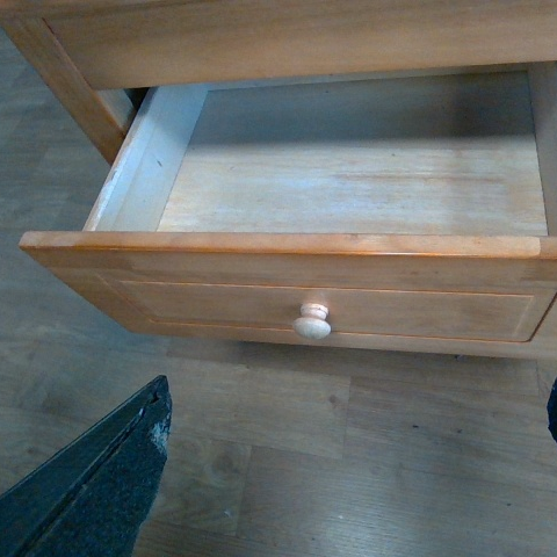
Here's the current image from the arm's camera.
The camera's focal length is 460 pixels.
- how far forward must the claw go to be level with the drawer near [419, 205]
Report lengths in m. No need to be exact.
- 0.29m from the fingertips.
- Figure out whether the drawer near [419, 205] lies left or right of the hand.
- Pretty sure it's right.
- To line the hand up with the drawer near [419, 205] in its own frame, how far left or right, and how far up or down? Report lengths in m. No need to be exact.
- Go 0.08m right and 0.07m down.
